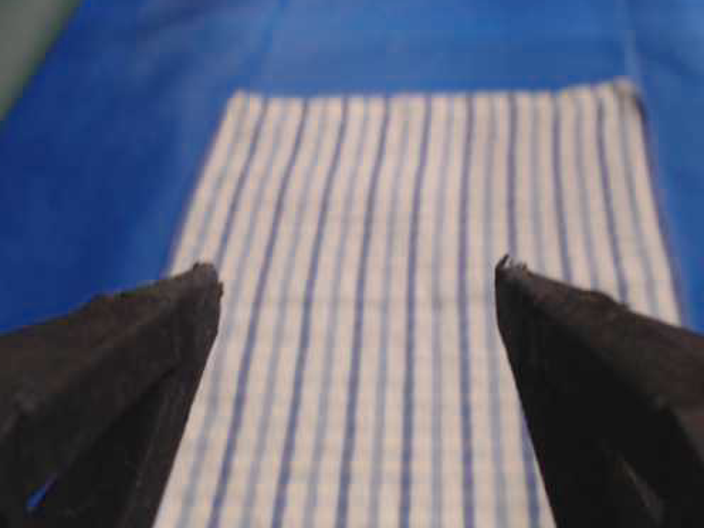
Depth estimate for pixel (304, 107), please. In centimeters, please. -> 61.3 cm
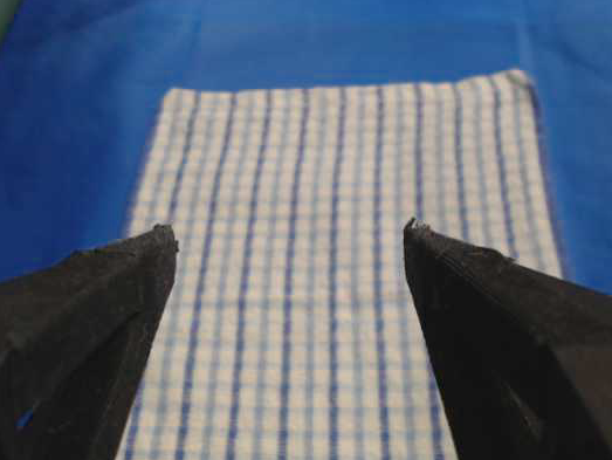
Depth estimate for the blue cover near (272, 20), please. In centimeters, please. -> 62.2 cm
